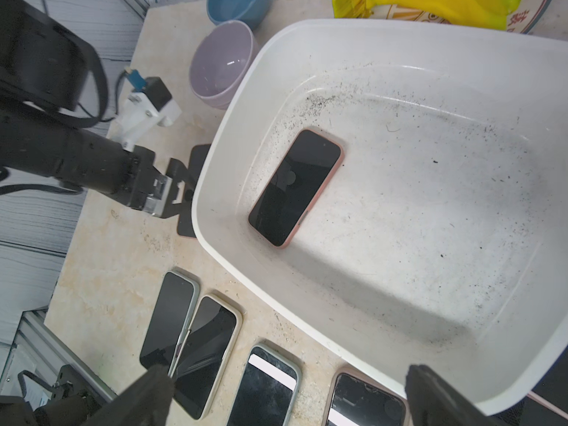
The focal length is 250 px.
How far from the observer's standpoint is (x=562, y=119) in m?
0.204

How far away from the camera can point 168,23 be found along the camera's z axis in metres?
0.562

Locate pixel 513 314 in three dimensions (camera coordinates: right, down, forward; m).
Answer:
(0.195, 0.080, 0.201)

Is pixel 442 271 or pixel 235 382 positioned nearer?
pixel 442 271

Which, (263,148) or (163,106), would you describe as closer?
(163,106)

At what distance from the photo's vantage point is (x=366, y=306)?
0.888ft

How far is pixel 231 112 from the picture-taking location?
317 mm

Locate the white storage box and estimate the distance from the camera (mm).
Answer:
(439, 38), 227 mm

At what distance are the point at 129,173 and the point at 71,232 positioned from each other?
1.540 ft

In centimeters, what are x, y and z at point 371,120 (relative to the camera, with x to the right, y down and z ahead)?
(11.0, -10.7, 31.1)

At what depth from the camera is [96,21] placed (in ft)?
1.958

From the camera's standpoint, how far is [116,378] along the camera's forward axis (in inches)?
16.54

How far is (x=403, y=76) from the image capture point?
27.7 centimetres

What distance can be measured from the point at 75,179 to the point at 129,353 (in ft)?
1.009

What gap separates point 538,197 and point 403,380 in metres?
0.202

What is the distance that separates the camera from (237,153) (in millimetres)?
346

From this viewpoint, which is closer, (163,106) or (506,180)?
(506,180)

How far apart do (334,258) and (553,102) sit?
231mm
